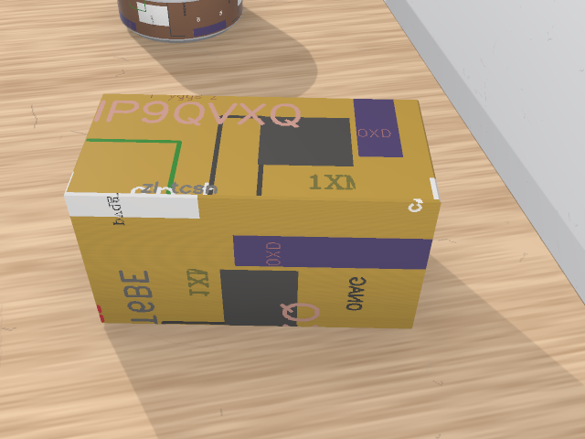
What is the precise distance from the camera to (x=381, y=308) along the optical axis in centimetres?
26.4

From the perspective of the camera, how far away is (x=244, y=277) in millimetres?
252

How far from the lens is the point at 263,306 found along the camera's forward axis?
264 millimetres

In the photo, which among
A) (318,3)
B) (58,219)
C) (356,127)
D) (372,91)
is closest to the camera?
(356,127)

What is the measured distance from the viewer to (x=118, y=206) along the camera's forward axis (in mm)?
228

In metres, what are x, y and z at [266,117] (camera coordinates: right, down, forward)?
(-0.010, -0.039, 0.257)

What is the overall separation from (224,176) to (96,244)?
5.4 cm

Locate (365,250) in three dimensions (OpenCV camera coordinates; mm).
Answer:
(26, 11, 241)

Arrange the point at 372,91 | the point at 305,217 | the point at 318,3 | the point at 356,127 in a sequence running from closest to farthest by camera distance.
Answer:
the point at 305,217 < the point at 356,127 < the point at 372,91 < the point at 318,3

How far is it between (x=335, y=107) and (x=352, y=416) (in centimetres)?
11.8

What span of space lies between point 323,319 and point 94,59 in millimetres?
249

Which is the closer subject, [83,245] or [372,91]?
[83,245]

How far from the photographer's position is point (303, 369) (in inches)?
10.22

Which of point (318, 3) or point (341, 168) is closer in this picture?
point (341, 168)

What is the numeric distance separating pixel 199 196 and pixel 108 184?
0.032 metres

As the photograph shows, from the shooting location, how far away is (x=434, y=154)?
14.11 inches

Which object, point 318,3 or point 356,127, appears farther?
point 318,3

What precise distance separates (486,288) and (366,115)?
95 millimetres

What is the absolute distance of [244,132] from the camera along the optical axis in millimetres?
250

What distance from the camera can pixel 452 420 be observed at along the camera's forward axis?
24.5cm

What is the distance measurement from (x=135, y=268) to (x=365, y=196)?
0.091 meters

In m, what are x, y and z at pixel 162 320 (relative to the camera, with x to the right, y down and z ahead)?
(-0.053, 0.041, 0.271)

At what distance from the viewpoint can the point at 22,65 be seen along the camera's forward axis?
416 mm
